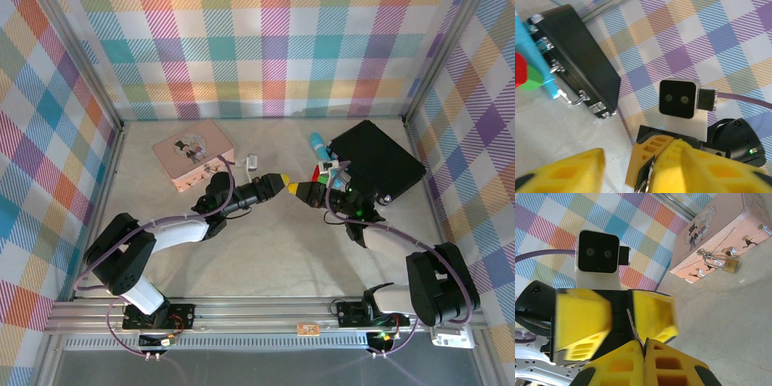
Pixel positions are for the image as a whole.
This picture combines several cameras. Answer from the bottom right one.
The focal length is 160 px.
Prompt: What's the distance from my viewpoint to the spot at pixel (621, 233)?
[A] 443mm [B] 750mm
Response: B

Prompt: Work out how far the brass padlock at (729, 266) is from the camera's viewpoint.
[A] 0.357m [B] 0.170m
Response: A

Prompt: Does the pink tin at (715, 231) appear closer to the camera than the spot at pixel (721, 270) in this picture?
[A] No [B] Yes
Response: B

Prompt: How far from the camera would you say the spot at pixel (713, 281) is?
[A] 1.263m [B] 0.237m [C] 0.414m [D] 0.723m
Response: C

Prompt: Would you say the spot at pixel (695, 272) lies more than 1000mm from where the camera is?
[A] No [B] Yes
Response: A

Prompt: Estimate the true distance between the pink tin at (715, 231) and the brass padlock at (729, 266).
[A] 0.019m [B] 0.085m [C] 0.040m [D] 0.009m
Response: B

